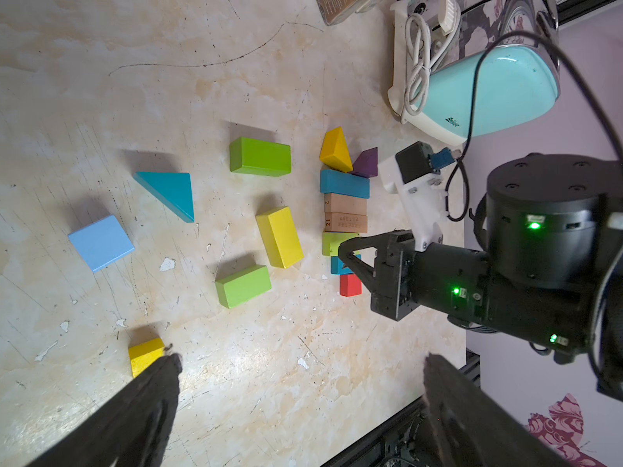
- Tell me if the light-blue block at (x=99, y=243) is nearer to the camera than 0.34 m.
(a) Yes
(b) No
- a
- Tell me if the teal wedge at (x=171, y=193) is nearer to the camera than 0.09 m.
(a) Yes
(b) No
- b
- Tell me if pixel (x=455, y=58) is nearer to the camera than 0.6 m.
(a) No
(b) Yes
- b
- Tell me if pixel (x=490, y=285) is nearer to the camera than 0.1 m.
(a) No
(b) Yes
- a
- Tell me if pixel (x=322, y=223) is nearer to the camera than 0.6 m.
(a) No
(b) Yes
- b
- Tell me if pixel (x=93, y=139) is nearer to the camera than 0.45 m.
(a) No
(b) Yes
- b
